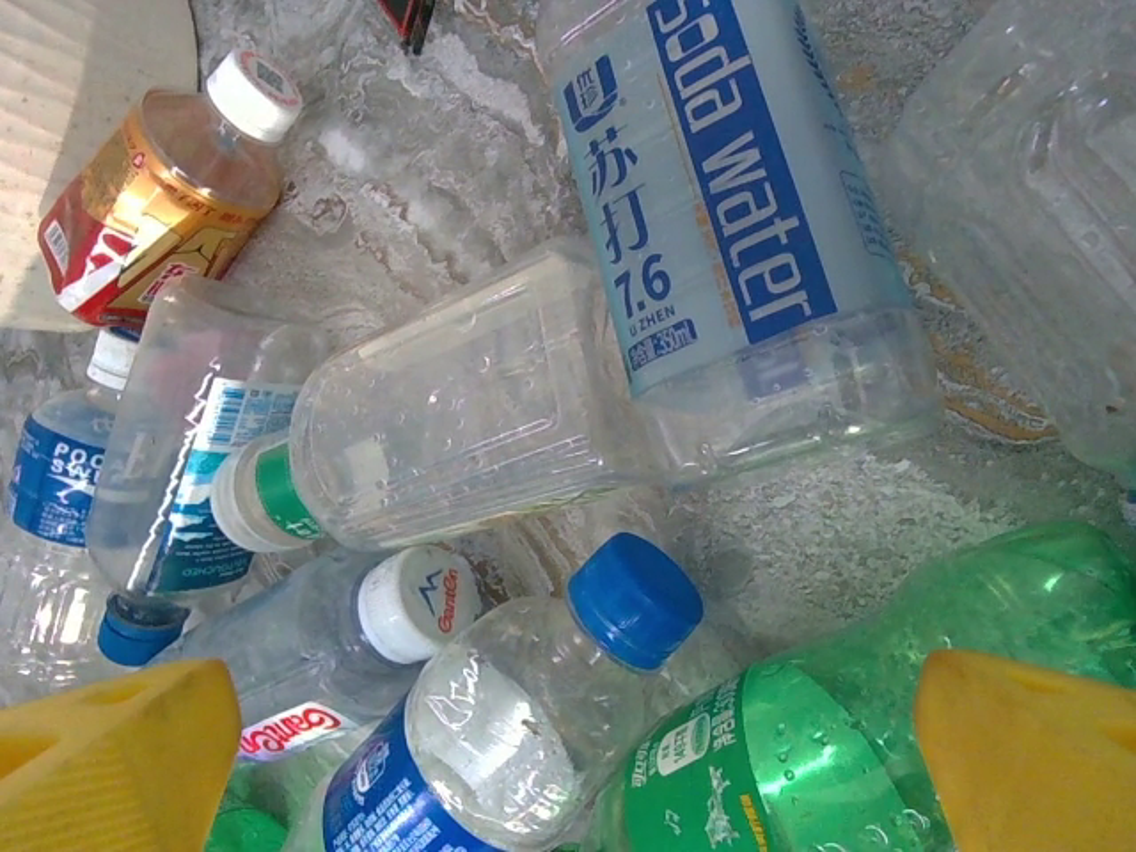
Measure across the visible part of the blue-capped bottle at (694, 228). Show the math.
True span ≈ 5.3 cm
Edges: (599, 254), (866, 182)
Span in pixels = √((866 − 599)² + (254 − 182)²) = 277 px
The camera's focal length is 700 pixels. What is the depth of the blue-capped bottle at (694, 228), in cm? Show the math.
Distance from the camera = focal length × true span ÷ span in pixels = 700 × 5.3 ÷ 277 = 13.4 cm
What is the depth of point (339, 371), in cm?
19.0
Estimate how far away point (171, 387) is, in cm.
24.1
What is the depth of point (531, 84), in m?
0.228
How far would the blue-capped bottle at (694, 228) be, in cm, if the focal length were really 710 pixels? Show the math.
Distance from the camera = focal length × true span ÷ span in pixels = 710 × 5.3 ÷ 277 = 13.6 cm
